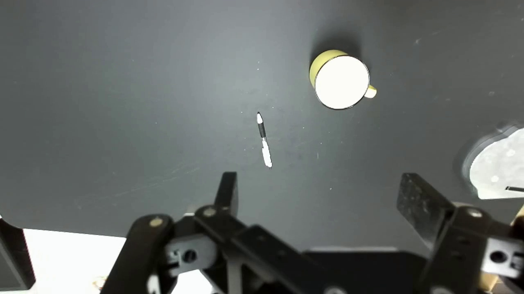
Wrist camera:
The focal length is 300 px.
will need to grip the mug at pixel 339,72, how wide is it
3.7 inches
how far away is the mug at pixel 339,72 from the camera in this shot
20.1 inches
